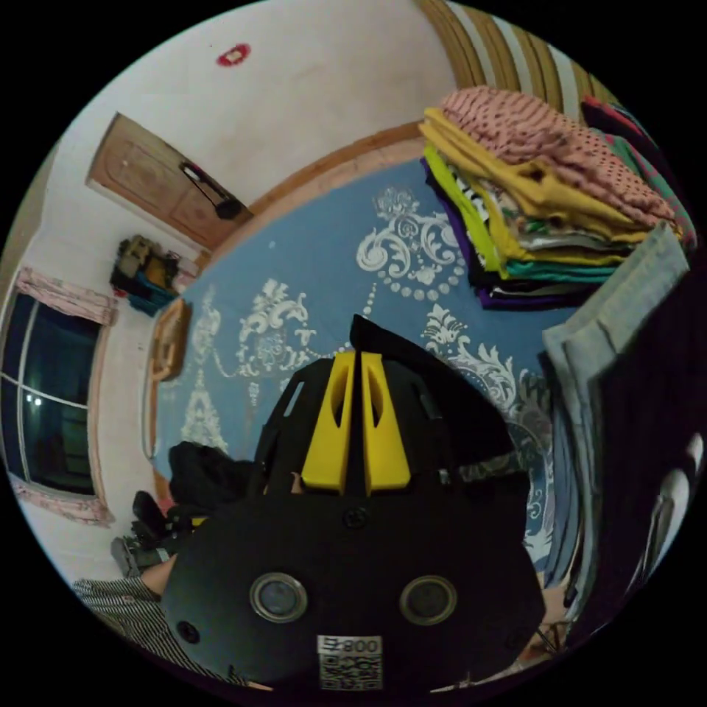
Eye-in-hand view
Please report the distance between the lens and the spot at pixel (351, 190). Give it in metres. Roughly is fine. 0.49
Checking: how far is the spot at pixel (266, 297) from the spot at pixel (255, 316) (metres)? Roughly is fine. 0.06
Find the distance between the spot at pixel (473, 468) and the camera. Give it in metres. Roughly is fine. 0.25
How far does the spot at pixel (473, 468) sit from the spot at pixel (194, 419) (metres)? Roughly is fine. 0.85
